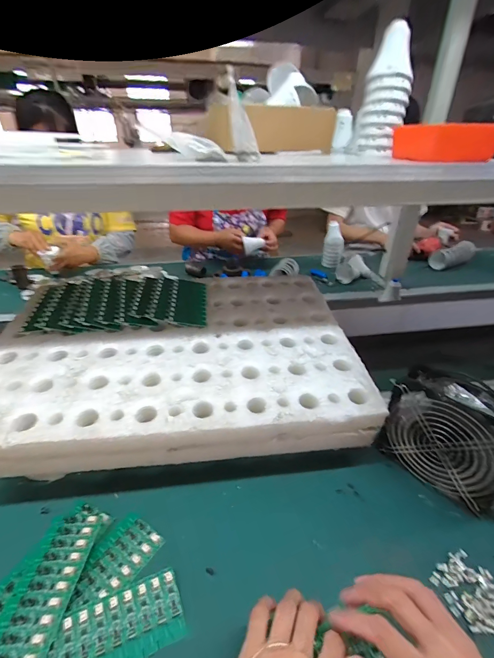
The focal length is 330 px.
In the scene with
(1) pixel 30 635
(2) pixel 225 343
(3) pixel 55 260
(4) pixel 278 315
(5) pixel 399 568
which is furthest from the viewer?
(3) pixel 55 260

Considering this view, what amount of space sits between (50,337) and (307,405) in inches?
16.03

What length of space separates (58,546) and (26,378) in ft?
0.70

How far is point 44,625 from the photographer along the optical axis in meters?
0.31

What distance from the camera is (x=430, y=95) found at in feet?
2.68

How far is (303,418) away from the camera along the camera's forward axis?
40.9 centimetres

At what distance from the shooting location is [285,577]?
41.4 cm

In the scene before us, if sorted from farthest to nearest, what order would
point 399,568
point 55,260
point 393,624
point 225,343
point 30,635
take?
point 55,260 > point 225,343 > point 399,568 > point 30,635 > point 393,624

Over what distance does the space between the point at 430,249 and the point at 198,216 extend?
0.90 meters

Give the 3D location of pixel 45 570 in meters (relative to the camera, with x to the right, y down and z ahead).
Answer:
(-0.218, 0.261, 0.351)

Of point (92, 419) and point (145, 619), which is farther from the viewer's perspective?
point (92, 419)

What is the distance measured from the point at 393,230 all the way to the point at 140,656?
105.5 cm

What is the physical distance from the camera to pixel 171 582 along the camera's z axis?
0.35m

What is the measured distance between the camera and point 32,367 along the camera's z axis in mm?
464

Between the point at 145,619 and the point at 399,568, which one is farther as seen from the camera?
the point at 399,568

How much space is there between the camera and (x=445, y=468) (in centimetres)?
42.9

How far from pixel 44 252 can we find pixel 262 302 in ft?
2.91

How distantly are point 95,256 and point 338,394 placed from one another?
3.462 ft

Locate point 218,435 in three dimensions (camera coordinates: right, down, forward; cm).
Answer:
(-3.4, 13.0, 39.9)

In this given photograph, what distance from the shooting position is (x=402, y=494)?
0.45 metres

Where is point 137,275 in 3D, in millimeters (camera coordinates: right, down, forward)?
(-368, -181, 1096)

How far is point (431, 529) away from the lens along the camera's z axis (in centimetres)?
41.8

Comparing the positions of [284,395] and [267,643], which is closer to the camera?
[267,643]
